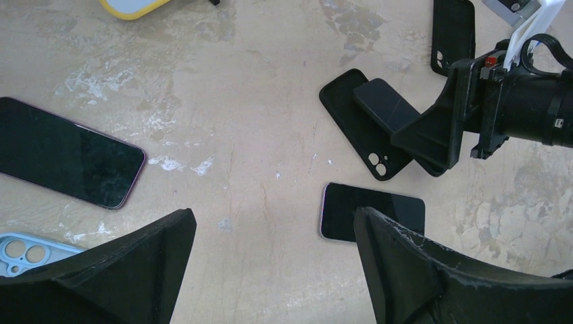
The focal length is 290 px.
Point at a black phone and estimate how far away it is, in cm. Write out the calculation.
Position in the image: (58, 154)
Opposite edges: (51, 189), (75, 123)
Apparent size = sqrt((75 - 51)**2 + (189 - 123)**2) = 70 px
Physical size ~ 7.0 cm
Depth = focal length * physical size / apparent size = 290 * 7.0 / 70 = 29.0 cm
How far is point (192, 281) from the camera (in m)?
0.31
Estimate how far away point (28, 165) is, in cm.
27.9
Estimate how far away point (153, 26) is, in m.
0.34
